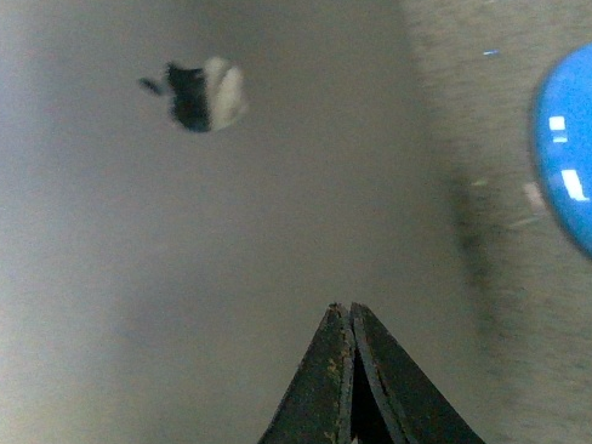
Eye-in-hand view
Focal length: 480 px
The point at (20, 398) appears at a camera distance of 5.8 in.
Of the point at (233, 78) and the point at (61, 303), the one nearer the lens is the point at (61, 303).
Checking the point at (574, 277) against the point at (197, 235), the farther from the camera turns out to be the point at (574, 277).
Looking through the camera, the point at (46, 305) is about 6.1 in away.
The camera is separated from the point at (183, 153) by 7.0 in.
